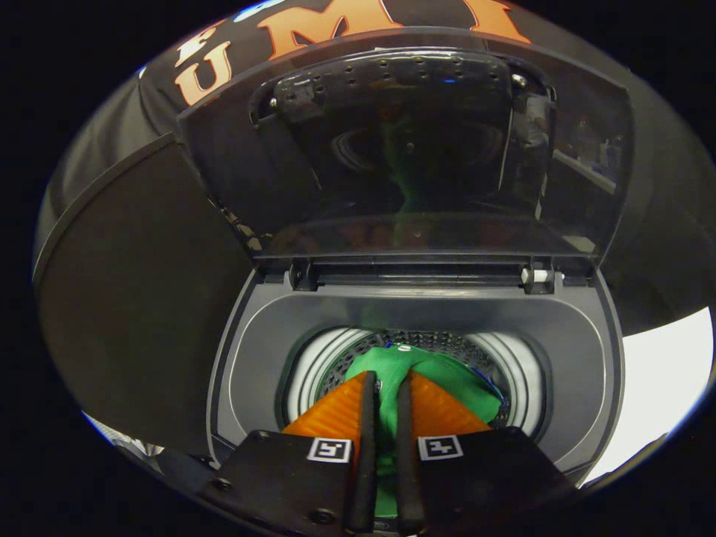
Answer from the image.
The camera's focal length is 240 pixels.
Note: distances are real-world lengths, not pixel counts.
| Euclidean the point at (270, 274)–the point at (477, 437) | 27.0 centimeters |
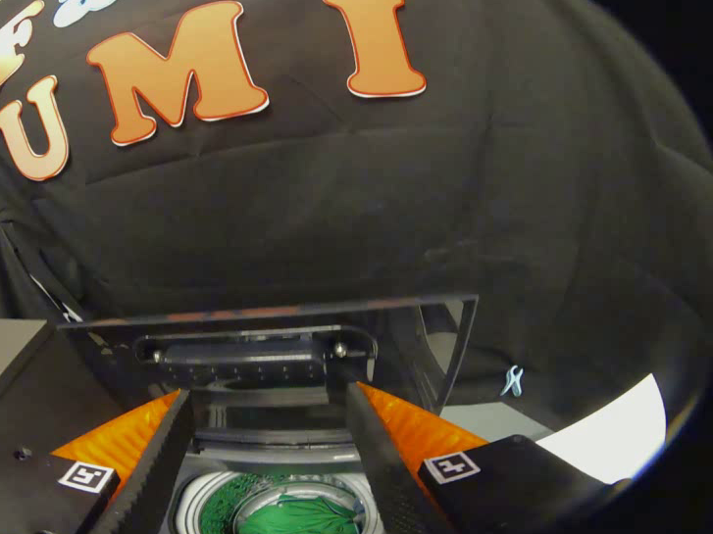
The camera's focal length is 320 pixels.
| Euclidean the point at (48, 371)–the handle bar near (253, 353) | 24.8 centimeters |
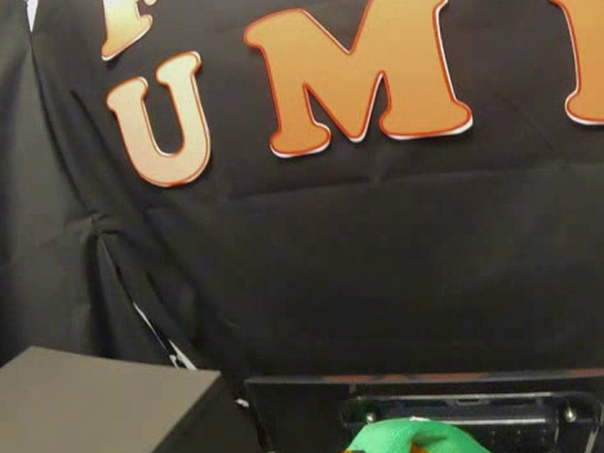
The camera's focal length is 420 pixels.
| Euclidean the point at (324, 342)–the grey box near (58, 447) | 73.0 centimeters |
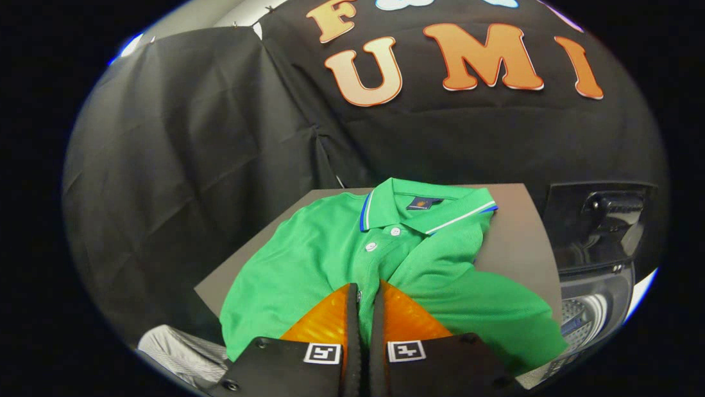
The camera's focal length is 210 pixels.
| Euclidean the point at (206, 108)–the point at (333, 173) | 68.5 centimeters |
